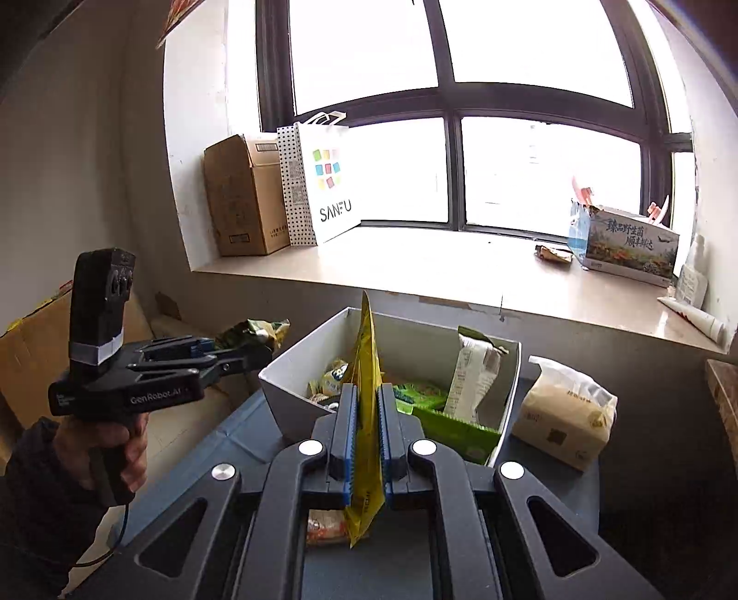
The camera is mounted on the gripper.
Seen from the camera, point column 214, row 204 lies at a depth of 80.4 centimeters.
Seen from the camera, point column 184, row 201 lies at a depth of 73.5 centimeters.
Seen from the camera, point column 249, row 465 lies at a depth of 34.6 centimeters.
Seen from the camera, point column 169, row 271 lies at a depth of 92.4 centimeters.
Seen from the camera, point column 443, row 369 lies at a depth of 42.4 centimeters.
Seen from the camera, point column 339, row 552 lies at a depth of 23.4 centimeters.
